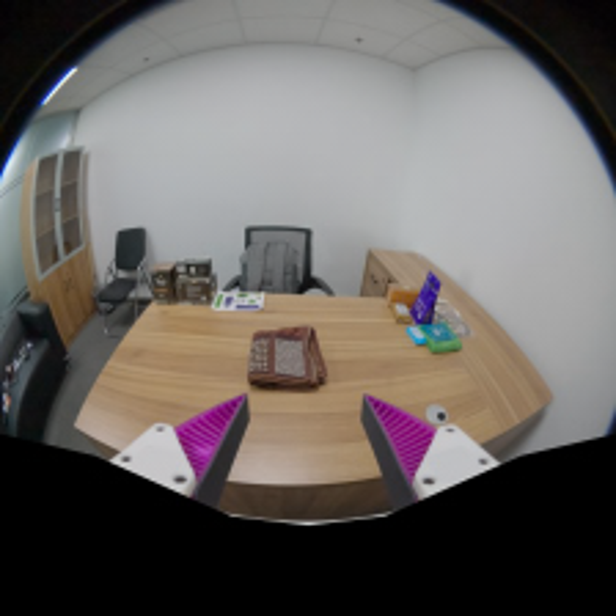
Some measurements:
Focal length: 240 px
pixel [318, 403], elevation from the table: 0.0 centimeters
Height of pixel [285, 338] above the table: 5.0 centimeters
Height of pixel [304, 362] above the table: 3.6 centimeters
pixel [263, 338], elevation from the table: 4.6 centimeters
